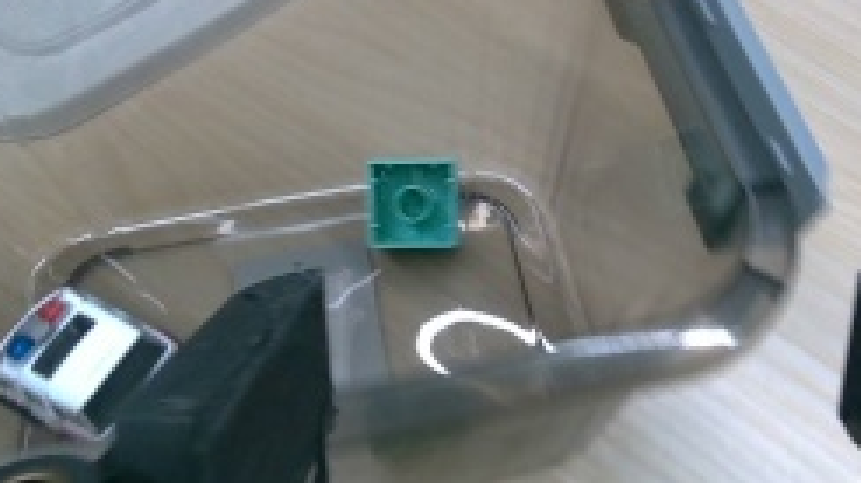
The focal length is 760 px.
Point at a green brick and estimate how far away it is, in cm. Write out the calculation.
Position in the image: (414, 208)
Edges: (369, 206), (460, 206)
Span in pixels = 460 − 369 = 91 px
Physical span ≈ 3.3 cm
Distance from the camera = focal length × physical span ÷ span in pixels = 760 × 3.3 ÷ 91 = 27.6 cm
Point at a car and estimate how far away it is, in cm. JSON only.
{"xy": [75, 351], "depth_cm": 22.3}
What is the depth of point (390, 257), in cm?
29.2
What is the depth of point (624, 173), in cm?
22.7
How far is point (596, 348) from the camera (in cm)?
14.0
